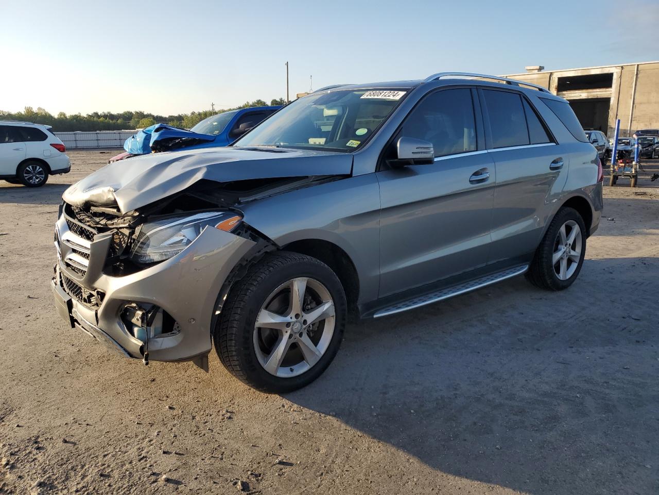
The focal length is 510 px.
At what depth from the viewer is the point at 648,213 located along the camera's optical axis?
990cm

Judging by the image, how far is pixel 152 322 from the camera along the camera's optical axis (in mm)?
2713

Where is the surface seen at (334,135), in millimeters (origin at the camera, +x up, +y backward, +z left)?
(828, -3783, -40)

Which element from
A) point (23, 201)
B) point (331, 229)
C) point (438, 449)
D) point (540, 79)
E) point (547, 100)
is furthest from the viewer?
point (540, 79)

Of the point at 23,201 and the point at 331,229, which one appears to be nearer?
the point at 331,229

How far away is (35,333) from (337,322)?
2511 mm

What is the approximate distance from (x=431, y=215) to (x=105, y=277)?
2.21m

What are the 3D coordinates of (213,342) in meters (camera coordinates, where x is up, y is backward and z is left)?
(-0.57, -3.05, 0.69)

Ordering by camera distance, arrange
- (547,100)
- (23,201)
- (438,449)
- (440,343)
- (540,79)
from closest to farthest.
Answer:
(438,449) → (440,343) → (547,100) → (23,201) → (540,79)

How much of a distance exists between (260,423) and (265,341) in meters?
0.48

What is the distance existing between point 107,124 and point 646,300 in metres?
62.8

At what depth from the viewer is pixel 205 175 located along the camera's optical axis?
9.14 feet

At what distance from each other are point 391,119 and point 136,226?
1884mm

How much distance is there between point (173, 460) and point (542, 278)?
383 centimetres

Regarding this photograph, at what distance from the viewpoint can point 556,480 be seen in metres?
2.39

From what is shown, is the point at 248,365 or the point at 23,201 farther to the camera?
the point at 23,201

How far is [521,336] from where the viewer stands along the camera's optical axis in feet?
13.3

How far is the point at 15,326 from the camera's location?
4180 millimetres

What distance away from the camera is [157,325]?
8.98 feet

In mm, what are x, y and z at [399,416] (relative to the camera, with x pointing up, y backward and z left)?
(-970, -2932, -404)

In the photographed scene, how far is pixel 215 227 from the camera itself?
272cm

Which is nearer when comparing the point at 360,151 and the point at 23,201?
the point at 360,151

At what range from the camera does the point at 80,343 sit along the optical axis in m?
3.85
